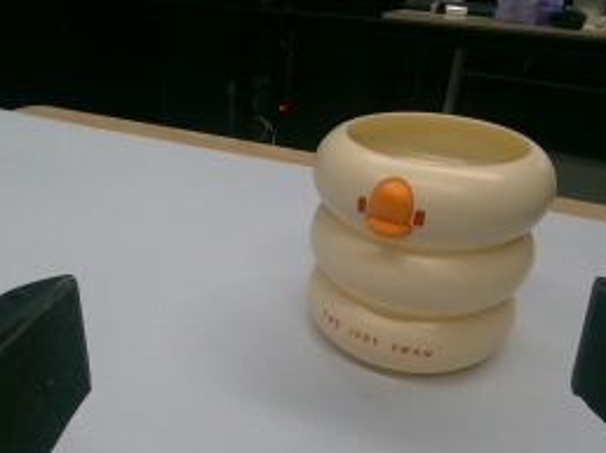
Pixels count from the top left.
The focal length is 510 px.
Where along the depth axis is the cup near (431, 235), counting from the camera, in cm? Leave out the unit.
19.1
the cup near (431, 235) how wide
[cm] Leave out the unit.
9.6
